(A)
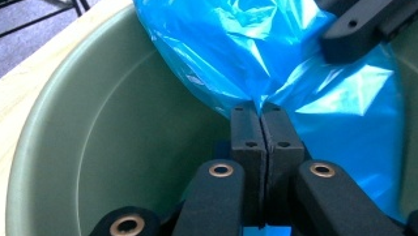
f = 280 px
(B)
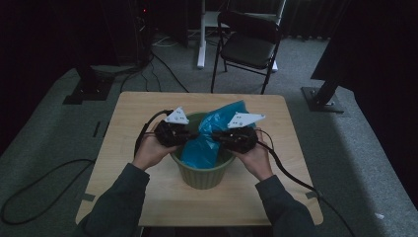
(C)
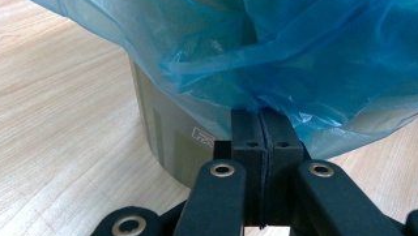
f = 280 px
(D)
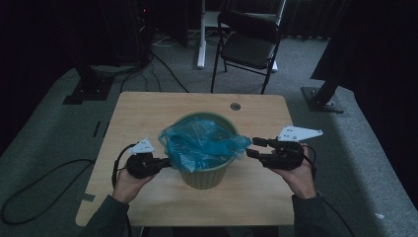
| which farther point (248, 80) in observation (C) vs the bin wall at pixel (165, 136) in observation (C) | The bin wall at pixel (165, 136) in observation (C). |
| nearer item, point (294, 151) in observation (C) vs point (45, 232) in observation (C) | Point (294, 151) in observation (C). |
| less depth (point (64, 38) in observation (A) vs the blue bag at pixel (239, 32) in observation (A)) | The blue bag at pixel (239, 32) in observation (A). |
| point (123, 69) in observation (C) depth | 28.2 centimetres. |
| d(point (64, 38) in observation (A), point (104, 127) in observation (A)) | 36.3 centimetres. |
